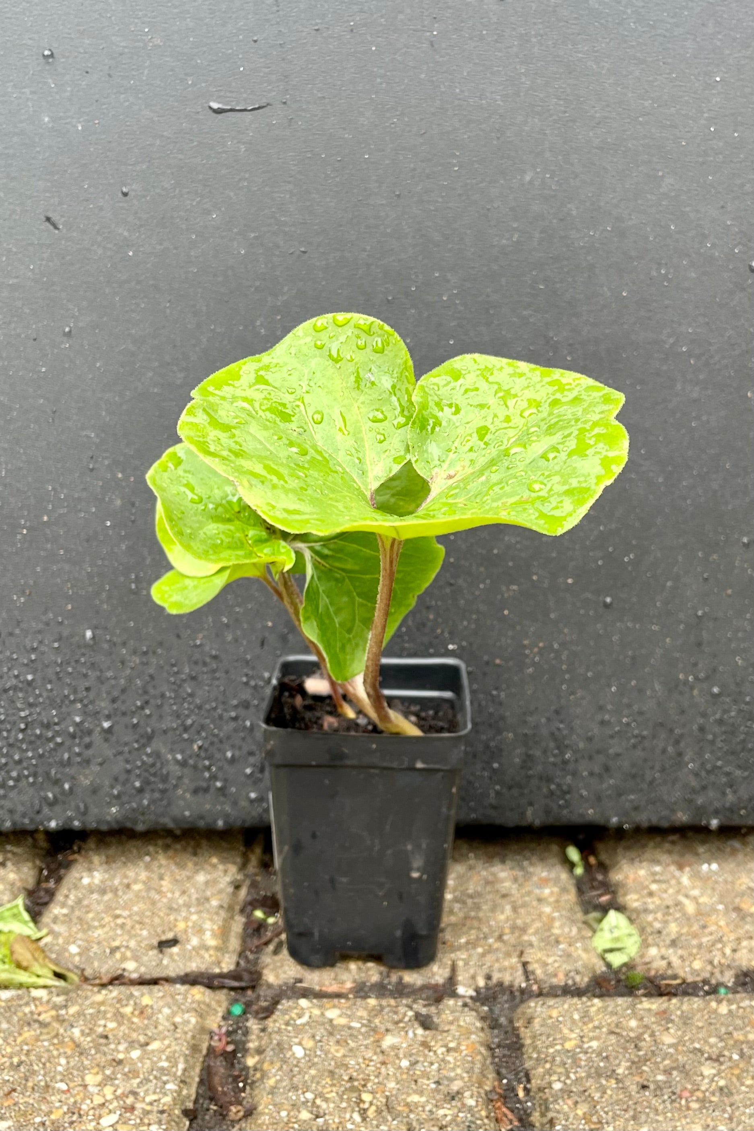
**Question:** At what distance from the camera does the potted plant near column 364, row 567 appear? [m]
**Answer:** 0.494

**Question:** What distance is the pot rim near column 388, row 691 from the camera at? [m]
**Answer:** 0.564

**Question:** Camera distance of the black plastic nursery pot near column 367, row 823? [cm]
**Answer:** 52.5

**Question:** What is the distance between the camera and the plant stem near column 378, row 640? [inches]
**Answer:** 18.7

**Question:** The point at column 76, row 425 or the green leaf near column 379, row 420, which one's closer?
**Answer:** green leaf near column 379, row 420

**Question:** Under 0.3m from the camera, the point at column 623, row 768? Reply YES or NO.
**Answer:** NO

